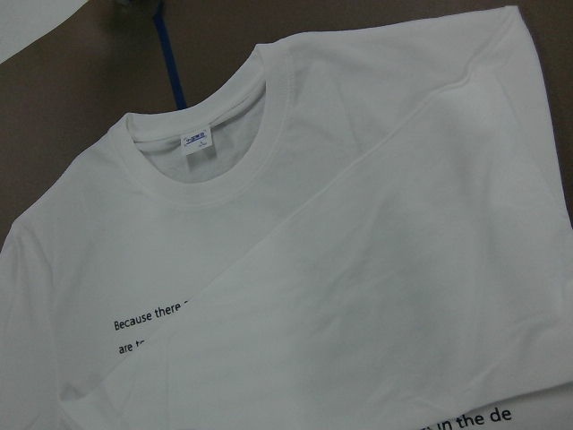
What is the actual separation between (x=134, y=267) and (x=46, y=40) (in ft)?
0.951

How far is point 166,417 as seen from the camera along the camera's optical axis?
373 mm

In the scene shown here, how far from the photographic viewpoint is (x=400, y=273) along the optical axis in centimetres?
31.5

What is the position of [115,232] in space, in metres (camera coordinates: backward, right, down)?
(-0.416, -0.173, 0.019)

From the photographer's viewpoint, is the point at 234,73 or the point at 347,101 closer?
the point at 347,101

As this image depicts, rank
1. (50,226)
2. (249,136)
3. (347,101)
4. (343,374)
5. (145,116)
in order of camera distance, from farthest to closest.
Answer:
(50,226), (145,116), (249,136), (347,101), (343,374)

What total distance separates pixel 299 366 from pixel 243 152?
190 millimetres

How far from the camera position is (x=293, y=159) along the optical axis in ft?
1.170

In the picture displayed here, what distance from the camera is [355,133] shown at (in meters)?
0.339

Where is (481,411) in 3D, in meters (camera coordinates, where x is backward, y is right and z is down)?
(-0.285, 0.133, 0.137)

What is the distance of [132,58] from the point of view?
0.427 metres

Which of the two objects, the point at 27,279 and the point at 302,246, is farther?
the point at 27,279

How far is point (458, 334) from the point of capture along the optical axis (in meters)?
0.294

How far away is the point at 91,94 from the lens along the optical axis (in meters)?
0.443

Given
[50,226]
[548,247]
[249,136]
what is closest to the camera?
[548,247]

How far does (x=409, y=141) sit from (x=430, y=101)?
0.111ft

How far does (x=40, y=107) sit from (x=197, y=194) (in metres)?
0.235

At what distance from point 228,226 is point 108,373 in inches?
7.56

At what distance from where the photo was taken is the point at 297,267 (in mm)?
345

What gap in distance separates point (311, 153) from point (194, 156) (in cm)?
11.6

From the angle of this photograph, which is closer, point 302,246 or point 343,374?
point 343,374

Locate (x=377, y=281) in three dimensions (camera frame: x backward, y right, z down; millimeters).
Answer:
(-320, 69, 53)

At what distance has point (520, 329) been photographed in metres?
0.286
